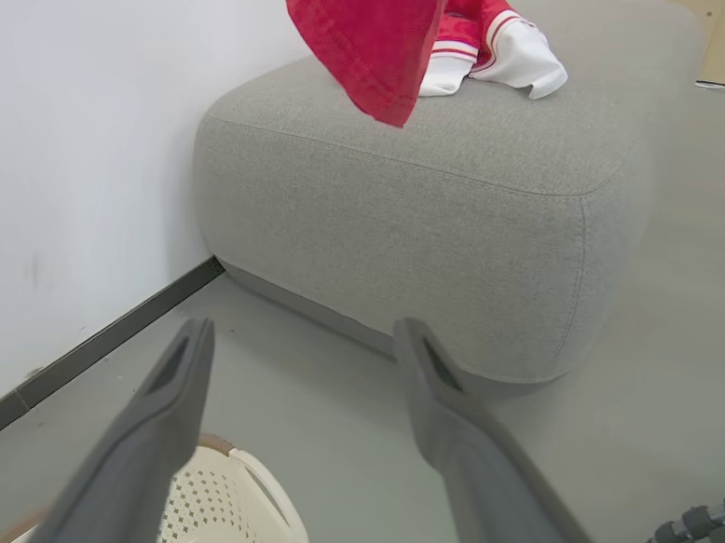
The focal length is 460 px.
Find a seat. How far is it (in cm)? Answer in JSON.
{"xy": [426, 188], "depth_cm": 43.5}
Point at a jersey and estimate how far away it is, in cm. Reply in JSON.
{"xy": [491, 38], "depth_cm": 48.3}
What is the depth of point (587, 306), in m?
0.418
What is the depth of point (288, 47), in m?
0.759
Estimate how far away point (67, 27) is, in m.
0.496
